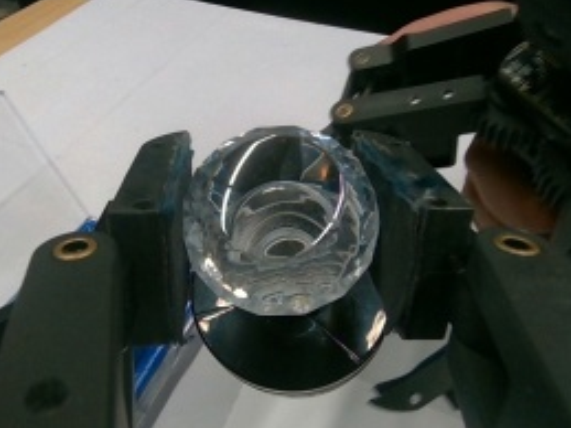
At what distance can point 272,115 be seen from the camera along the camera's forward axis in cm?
37.3

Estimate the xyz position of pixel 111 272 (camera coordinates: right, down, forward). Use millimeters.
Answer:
(-26, 9, 70)

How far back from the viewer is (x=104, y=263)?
71 mm

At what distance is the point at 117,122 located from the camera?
357 mm

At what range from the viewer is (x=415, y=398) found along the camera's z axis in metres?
0.132

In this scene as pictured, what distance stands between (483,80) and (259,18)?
0.380m

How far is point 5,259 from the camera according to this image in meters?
0.261

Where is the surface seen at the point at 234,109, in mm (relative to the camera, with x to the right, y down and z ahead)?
(-41, -83, 377)

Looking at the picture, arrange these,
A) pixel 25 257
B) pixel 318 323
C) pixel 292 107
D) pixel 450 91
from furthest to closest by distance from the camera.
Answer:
pixel 292 107 → pixel 25 257 → pixel 450 91 → pixel 318 323

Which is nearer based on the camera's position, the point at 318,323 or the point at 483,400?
the point at 483,400

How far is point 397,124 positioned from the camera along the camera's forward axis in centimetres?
16.4

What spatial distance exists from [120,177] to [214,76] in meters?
0.145

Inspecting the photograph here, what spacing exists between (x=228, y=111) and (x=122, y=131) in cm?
8.3

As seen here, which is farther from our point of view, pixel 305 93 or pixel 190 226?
pixel 305 93

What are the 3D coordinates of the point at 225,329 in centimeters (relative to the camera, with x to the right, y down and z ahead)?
(-1.4, 2.6, 10.8)

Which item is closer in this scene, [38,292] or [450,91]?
[38,292]

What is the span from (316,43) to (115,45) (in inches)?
7.54

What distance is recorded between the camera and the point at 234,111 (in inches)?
14.77

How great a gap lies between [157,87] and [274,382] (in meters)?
0.340

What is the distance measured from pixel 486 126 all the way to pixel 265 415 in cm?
14.8

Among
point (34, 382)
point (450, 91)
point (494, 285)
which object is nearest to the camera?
point (34, 382)

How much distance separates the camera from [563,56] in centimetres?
14.2

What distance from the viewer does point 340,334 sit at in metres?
0.108
